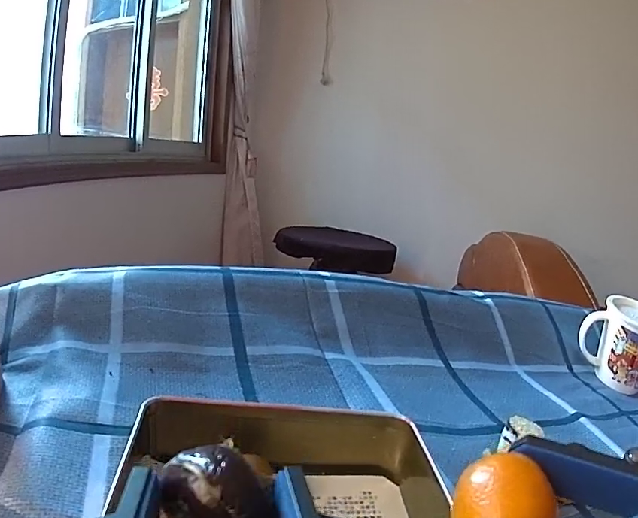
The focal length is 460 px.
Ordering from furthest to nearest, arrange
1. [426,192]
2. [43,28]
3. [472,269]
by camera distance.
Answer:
[426,192]
[472,269]
[43,28]

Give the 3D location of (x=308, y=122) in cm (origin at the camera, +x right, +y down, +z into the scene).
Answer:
(-3.4, -79.0, 257.9)

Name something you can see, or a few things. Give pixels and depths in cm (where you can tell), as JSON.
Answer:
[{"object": "metal tin", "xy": [417, 452], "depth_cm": 22.2}, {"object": "printed mug", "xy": [624, 341]}, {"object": "dark wrinkled fruit", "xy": [222, 512], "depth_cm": 9.5}]

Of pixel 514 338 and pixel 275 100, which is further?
pixel 275 100

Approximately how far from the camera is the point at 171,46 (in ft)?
6.499

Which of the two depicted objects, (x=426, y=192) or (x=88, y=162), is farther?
(x=426, y=192)

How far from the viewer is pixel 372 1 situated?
2.381 metres

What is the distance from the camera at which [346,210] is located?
2.619 m

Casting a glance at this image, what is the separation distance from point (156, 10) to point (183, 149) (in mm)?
702

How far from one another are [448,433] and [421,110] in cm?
238.6

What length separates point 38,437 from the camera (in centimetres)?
22.6

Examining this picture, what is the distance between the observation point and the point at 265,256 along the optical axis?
2635 millimetres

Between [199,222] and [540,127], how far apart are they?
193.4 centimetres

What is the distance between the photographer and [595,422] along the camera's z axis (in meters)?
0.378

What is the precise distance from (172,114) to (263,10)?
0.990 metres

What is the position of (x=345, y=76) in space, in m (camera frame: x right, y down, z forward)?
(0.193, -1.049, 2.498)

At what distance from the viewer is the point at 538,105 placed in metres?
2.292

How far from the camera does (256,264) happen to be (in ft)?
8.298
